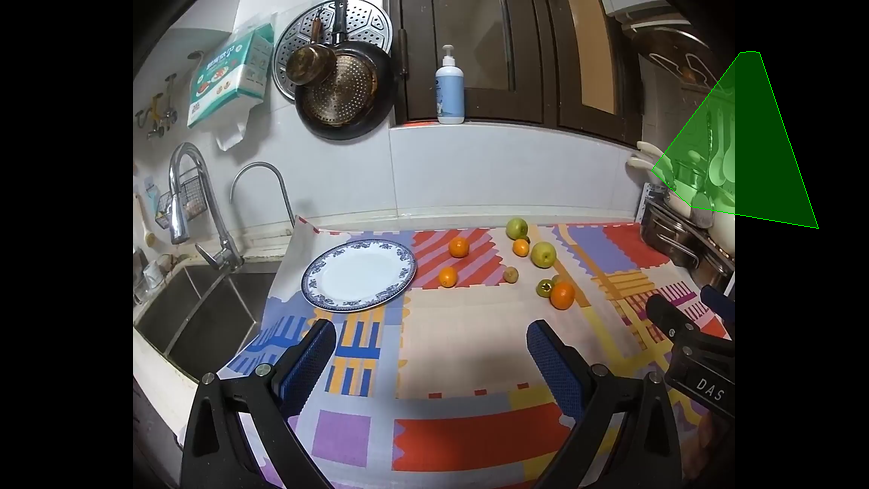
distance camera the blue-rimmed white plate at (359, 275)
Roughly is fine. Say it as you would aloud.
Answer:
Four hundred ten millimetres
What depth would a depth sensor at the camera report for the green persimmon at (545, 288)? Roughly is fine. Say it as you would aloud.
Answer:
Three hundred thirty-one millimetres
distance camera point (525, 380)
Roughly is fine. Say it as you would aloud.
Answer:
Two hundred twenty-six millimetres
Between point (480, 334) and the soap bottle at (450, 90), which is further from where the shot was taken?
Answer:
The soap bottle at (450, 90)
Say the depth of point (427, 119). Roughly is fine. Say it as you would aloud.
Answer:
Four hundred seventy-two millimetres
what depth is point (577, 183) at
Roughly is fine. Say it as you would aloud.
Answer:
Four hundred eighty millimetres
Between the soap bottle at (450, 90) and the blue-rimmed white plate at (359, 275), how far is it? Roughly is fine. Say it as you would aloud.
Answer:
Four hundred twelve millimetres
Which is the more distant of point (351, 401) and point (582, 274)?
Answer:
Point (582, 274)
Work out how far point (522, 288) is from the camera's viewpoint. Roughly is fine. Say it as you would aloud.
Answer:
Three hundred sixty-two millimetres
